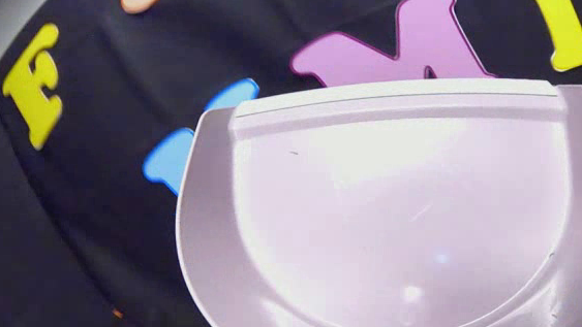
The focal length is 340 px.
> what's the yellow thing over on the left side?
It's a chunky cut-out letter F.
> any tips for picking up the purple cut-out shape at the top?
It's partly covered by the big pale scoop-shaped thing, so clear that away first and then grip the shape by its exposed edge.
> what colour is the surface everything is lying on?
The surface is black.
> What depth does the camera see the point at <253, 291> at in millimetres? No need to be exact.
136
